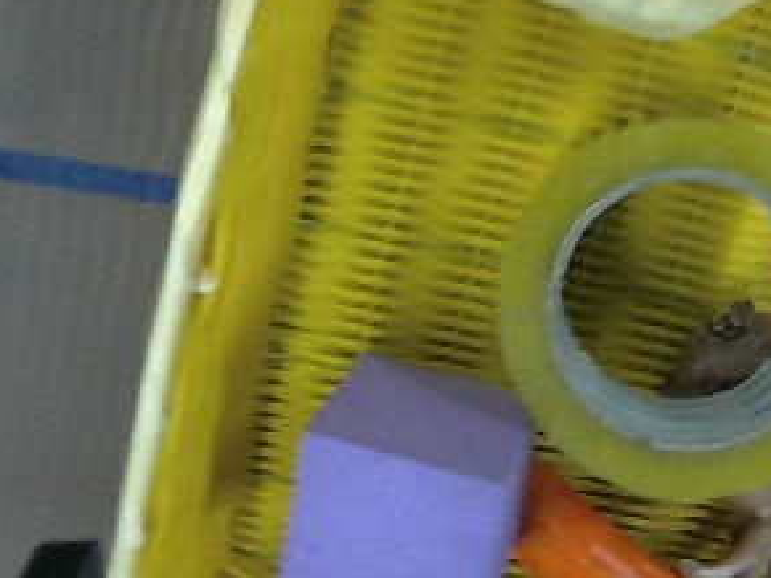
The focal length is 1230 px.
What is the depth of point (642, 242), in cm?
41.6
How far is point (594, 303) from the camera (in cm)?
42.0
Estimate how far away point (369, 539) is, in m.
0.350
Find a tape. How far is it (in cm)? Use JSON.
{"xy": [753, 433], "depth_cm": 35.5}
